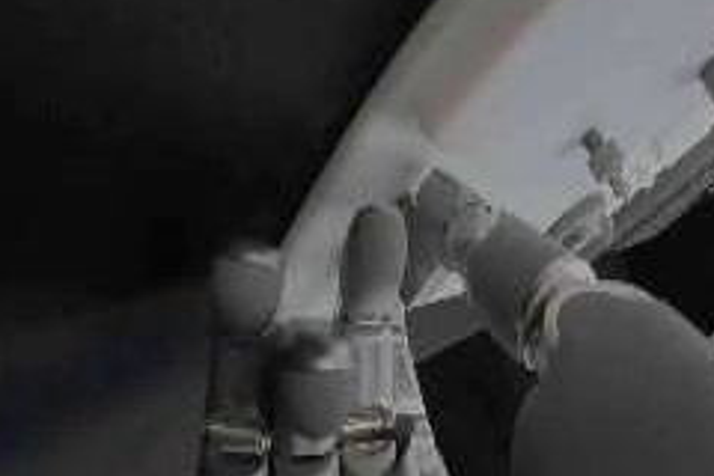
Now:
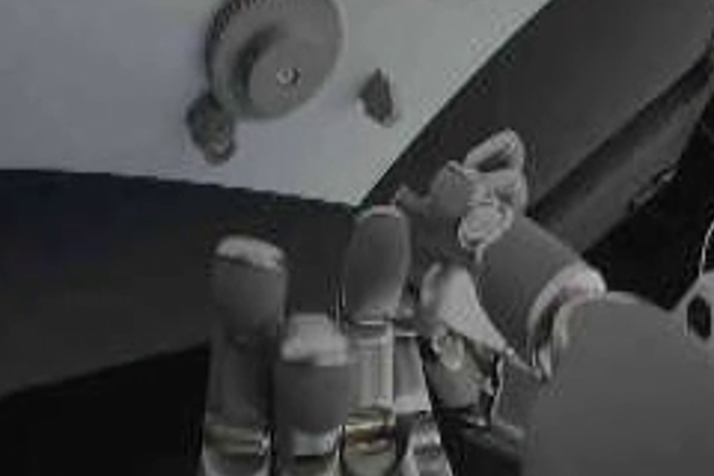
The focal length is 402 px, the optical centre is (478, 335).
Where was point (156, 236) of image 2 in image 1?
[450, 320]
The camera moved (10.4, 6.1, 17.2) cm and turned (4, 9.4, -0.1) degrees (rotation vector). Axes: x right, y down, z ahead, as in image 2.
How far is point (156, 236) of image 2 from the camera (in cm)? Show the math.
In image 1: (450, 320)
Lens distortion: too large to triangulate
Estimated depth ≈ 18.9 cm
